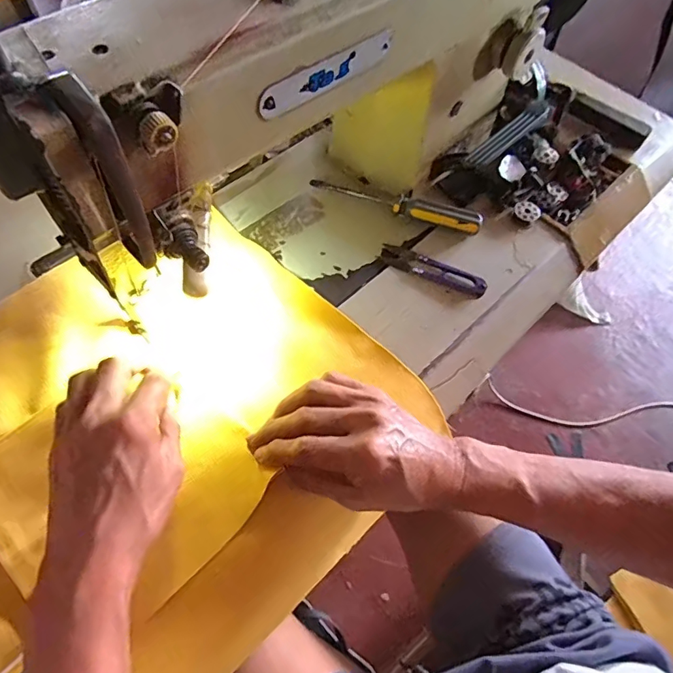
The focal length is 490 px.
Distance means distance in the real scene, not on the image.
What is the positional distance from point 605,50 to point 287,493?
55.90 inches

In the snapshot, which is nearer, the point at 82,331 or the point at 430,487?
the point at 430,487

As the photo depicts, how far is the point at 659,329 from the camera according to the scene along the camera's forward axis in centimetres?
139.0

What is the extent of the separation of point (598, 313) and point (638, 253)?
317mm

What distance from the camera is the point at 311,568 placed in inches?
14.57

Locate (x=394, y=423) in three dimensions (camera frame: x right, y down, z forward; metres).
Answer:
(0.038, 0.058, 0.320)

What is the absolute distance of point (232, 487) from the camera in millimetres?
336

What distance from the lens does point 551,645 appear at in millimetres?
427

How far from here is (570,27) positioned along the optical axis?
1.270m

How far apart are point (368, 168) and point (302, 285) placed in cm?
15.2

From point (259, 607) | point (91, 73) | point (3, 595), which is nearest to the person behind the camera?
point (91, 73)

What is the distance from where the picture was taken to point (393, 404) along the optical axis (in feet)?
1.114

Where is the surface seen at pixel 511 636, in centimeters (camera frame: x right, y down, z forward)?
(16.4, 28.2, 45.6)

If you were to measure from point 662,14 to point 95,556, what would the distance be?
1413 millimetres

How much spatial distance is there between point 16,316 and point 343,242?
0.935 feet

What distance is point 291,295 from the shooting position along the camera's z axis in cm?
42.0

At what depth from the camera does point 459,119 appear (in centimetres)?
44.8

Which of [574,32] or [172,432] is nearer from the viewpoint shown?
[172,432]

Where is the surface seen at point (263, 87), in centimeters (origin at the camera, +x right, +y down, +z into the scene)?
(-4.0, -13.6, 26.5)

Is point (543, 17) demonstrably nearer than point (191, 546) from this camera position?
No

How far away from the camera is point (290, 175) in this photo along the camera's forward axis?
1.647ft

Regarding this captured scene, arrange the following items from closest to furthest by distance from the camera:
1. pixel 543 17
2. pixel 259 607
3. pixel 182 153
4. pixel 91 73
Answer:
pixel 91 73 < pixel 182 153 < pixel 259 607 < pixel 543 17

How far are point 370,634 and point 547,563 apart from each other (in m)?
0.629
